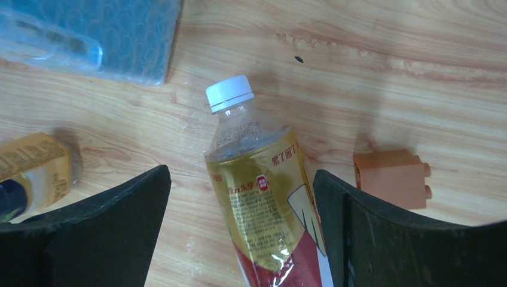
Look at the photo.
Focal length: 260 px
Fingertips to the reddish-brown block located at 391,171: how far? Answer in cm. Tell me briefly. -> The separation between the fingertips and the reddish-brown block located at 391,171 measures 9.7 cm.
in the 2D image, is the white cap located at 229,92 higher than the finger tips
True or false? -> True.
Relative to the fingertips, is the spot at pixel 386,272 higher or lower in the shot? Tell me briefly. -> In the shot, the spot at pixel 386,272 appears lower than the fingertips.
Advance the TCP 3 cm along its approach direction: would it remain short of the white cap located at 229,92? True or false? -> True.
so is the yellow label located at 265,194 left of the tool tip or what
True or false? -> False.
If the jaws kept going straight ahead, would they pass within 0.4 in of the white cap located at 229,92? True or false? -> False.
